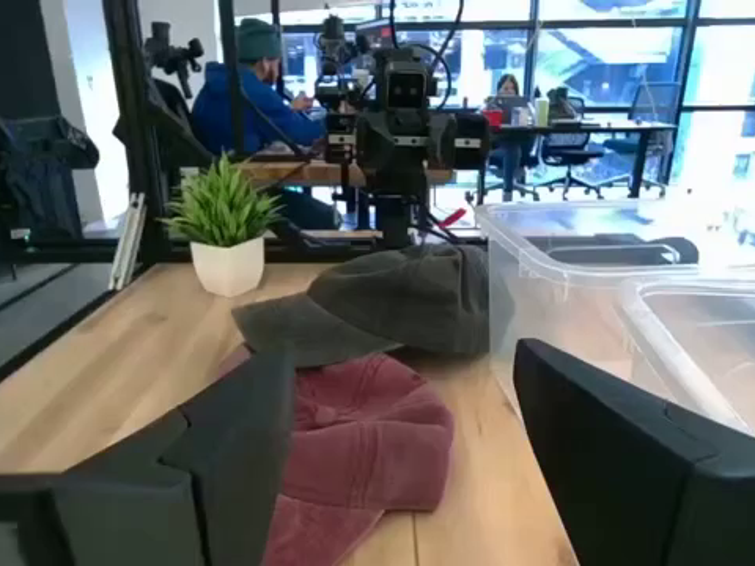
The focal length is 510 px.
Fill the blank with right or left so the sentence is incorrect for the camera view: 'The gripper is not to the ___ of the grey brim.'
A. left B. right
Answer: B.
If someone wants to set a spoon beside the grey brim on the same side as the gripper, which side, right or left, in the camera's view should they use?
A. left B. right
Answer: B.
